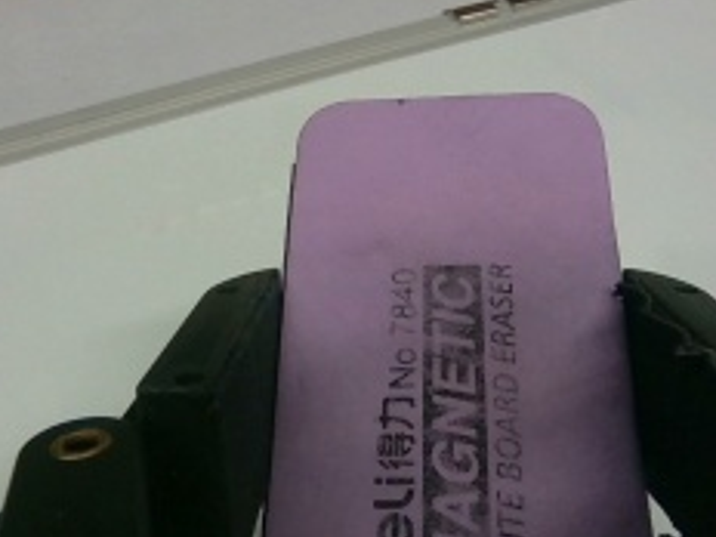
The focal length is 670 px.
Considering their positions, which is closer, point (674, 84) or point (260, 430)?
point (260, 430)

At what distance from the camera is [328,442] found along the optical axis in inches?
3.25

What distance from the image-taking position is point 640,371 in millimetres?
83

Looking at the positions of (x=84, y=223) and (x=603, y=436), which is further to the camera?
(x=84, y=223)

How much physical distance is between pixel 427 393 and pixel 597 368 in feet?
0.073

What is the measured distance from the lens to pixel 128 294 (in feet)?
0.688

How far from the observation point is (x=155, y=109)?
257 mm

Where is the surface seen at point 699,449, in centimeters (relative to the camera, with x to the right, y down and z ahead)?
(3.7, 2.0, 7.0)

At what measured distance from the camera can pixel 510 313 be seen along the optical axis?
89 millimetres

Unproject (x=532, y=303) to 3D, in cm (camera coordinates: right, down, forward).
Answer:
(2.3, 0.5, 8.9)

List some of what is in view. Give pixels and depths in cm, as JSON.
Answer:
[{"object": "purple magnetic whiteboard eraser", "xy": [458, 378], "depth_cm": 8.5}]

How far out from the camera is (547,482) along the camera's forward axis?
0.079m

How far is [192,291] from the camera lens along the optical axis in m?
0.209

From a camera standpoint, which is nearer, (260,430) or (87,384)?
(260,430)

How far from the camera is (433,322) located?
89 millimetres

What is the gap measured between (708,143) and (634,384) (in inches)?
7.62

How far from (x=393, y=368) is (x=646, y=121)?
0.205 metres

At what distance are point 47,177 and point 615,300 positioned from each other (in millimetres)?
210
